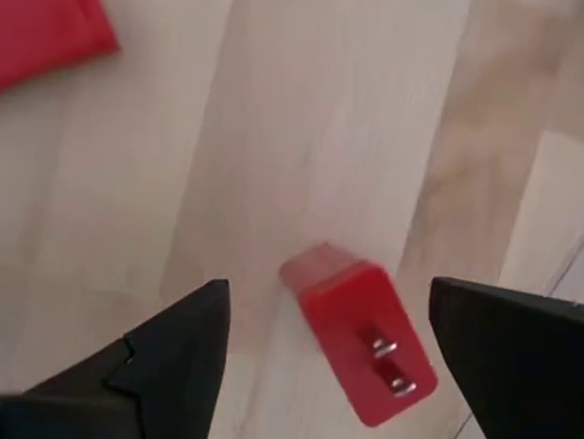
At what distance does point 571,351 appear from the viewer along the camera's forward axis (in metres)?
0.06

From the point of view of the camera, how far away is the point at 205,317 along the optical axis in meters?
0.09

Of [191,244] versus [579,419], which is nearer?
[579,419]

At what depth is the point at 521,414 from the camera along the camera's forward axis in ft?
0.24

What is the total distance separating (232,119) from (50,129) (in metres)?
0.07

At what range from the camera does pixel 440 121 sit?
7.54 inches

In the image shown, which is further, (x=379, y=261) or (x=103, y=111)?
(x=379, y=261)

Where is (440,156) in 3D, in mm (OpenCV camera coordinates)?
(62, -26, 193)

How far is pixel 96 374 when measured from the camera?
0.06m

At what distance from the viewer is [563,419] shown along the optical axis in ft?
0.21

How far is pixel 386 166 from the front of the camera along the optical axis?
18.9cm

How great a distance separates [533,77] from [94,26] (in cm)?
17.5

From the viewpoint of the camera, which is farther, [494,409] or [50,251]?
[50,251]

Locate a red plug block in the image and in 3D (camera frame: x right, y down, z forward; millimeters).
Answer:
(354, 329), at (18, 31, 132)

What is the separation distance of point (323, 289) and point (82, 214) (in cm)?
9.7

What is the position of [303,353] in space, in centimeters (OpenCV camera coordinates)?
(0.5, 5.5, 19.0)

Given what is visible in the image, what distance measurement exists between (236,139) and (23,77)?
74 millimetres

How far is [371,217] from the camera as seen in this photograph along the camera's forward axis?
190 millimetres
